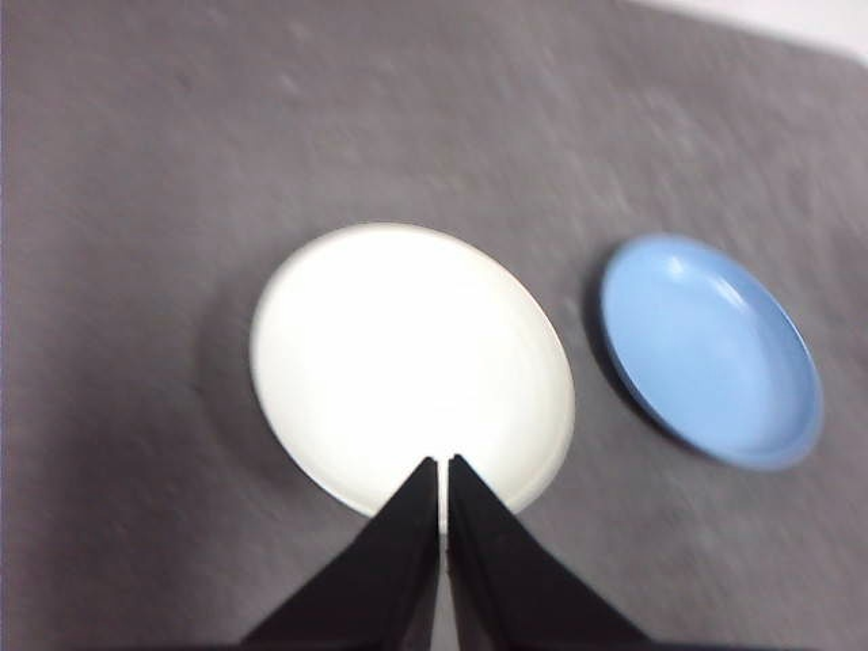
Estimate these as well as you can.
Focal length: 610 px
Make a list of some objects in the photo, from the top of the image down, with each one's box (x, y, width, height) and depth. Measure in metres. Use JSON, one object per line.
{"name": "white plate", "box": [251, 224, 324, 291], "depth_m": 0.392}
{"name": "blue plate", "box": [601, 235, 222, 234], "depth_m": 0.504}

